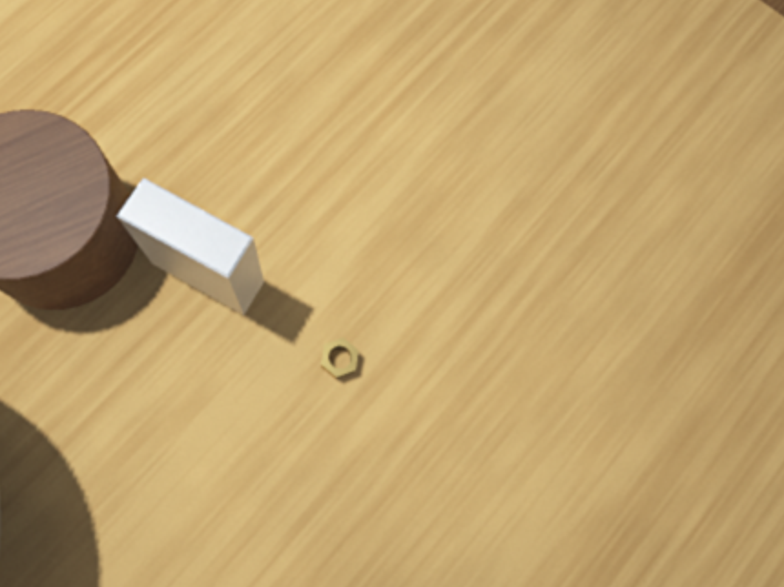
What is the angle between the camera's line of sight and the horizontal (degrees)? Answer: 74
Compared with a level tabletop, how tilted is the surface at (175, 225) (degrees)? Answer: 0
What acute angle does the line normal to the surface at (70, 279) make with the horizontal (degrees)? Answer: 0
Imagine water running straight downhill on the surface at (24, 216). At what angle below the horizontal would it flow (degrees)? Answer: 0
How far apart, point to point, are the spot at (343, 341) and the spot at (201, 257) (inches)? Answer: 3
